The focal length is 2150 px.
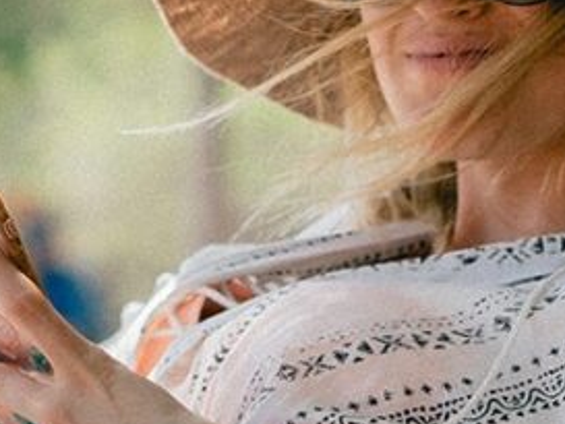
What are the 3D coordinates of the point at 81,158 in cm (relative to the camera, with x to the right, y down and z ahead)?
(-283, -76, 3048)

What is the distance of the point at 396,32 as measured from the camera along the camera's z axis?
191 centimetres

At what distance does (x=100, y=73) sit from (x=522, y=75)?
78.4 ft

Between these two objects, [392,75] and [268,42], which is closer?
[392,75]

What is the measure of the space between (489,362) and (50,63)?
23.3 m

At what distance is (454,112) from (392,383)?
263 millimetres

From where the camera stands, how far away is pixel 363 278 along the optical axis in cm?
183

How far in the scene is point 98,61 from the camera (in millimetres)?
25190

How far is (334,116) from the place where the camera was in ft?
7.62

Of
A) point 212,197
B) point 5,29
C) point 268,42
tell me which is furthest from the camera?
point 5,29

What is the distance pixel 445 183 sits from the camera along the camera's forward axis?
223 cm

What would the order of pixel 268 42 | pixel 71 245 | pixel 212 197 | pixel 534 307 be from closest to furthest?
pixel 534 307, pixel 268 42, pixel 212 197, pixel 71 245

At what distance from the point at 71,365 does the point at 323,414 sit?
0.27m

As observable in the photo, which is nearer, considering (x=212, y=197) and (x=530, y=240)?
(x=530, y=240)

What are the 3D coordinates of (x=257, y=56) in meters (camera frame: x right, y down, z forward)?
(-0.03, -0.17, 2.34)

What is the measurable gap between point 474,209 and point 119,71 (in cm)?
2440

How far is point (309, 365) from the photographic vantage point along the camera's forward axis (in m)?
1.74

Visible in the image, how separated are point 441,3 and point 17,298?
0.52 metres

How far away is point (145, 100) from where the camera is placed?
28.1m

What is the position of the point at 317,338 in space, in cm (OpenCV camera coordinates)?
(3, 10, 175)

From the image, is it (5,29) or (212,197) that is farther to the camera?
(5,29)

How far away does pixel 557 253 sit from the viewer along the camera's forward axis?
182cm

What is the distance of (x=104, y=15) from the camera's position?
78.3 feet
